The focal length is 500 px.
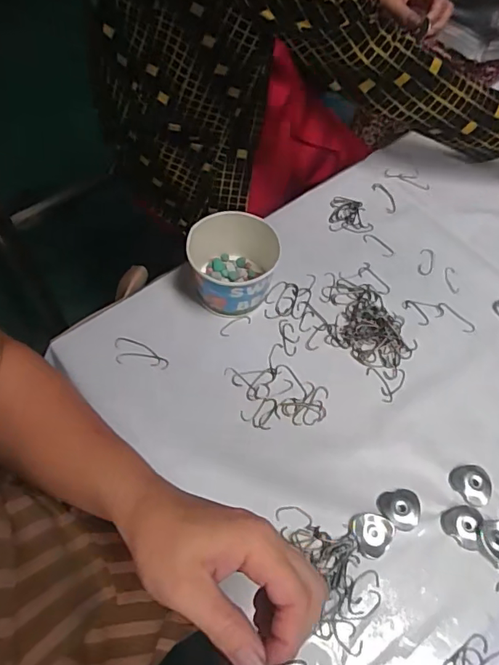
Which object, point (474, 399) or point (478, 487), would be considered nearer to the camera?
point (478, 487)

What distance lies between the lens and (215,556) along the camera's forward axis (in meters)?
0.263

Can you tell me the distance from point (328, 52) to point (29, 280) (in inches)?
37.69

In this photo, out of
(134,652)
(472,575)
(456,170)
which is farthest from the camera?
(456,170)

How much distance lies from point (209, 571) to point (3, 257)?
1.173 metres

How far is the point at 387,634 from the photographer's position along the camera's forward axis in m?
0.395

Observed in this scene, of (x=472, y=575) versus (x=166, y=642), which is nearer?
(x=472, y=575)

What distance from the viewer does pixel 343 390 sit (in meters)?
0.502

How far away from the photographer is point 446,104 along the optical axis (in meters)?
0.563

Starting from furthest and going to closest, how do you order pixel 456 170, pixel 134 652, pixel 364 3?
pixel 456 170 → pixel 364 3 → pixel 134 652

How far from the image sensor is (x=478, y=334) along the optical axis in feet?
1.781

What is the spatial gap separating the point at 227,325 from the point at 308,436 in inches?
5.86

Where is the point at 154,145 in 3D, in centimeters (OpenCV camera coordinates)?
(-13.7, -27.1, 71.6)

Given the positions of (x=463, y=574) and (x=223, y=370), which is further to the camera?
(x=223, y=370)

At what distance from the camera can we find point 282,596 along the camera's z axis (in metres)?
0.260

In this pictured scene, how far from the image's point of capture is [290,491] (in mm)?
448

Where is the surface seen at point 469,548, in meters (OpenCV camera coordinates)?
(0.191, 0.188, 0.429)

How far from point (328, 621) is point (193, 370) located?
25.4 cm

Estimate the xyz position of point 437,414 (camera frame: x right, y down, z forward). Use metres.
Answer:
(0.187, 0.081, 0.493)

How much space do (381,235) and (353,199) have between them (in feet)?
0.214

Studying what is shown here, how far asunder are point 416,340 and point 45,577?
414 millimetres

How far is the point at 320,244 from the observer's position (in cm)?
60.4

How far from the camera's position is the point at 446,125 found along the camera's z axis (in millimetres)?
588
